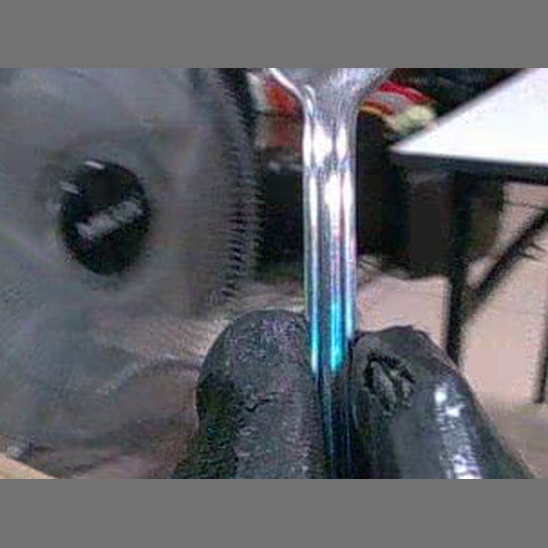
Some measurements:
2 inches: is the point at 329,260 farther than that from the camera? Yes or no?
yes
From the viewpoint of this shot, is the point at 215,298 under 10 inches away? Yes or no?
no
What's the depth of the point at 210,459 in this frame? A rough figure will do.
3 inches
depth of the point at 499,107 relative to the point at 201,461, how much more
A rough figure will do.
32 inches
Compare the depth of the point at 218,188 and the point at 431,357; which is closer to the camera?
the point at 431,357
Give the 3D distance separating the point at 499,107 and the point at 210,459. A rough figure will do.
35 inches
